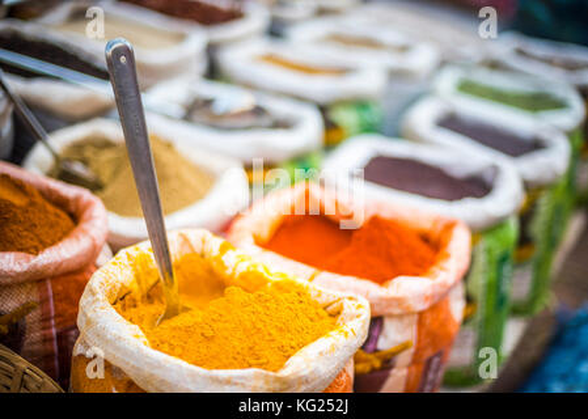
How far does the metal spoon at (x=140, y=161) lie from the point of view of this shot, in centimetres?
91.6 cm
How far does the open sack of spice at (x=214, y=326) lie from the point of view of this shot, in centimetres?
94.0 cm
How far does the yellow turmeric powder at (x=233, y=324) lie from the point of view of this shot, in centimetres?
94.6 cm
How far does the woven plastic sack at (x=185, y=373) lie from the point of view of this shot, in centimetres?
86.5 cm
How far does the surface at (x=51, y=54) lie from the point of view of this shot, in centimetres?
169.8 cm
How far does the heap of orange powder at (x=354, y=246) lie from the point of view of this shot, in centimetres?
124.6 cm
